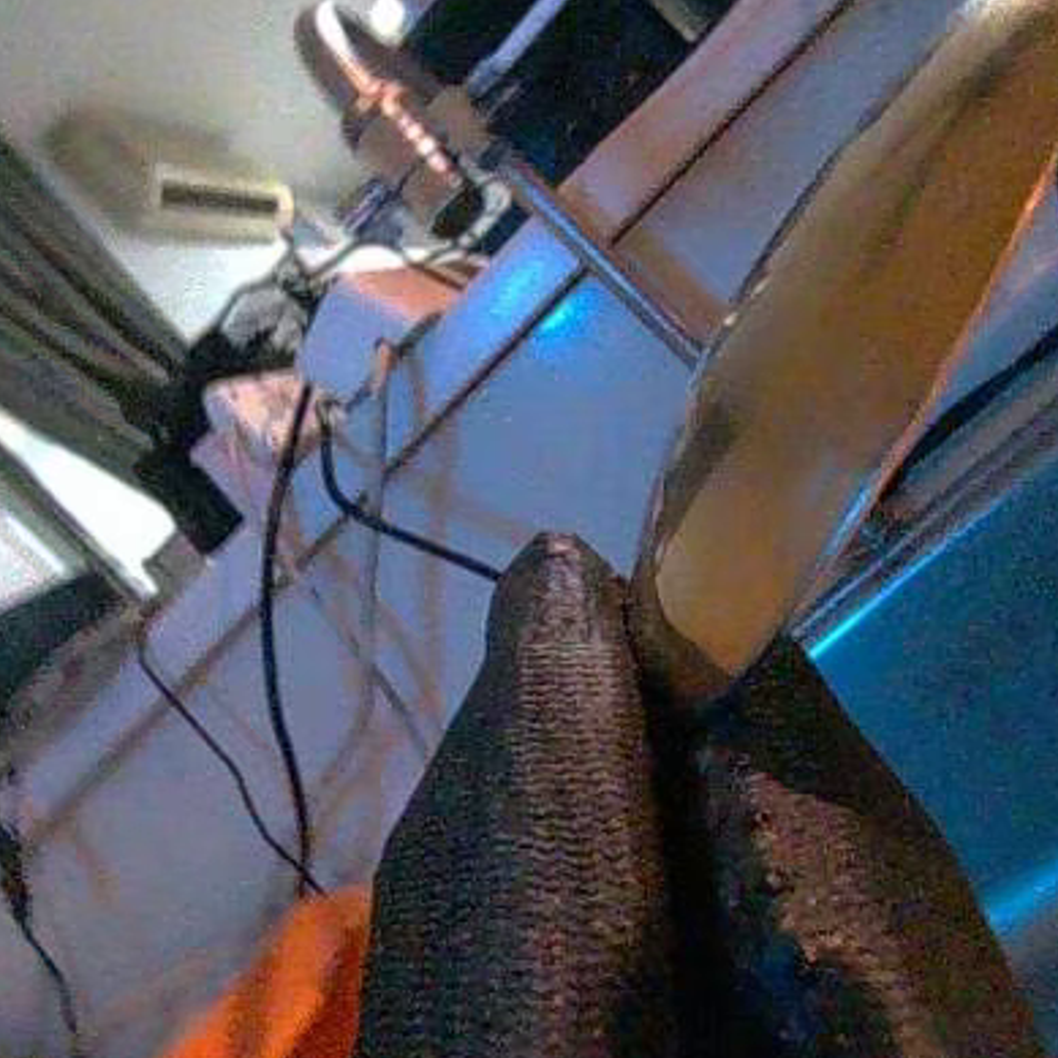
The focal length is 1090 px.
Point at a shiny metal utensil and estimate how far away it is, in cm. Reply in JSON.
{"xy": [822, 373], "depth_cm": 6.8}
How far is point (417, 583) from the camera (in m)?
0.608
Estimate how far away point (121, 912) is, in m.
0.693
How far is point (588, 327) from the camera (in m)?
0.549
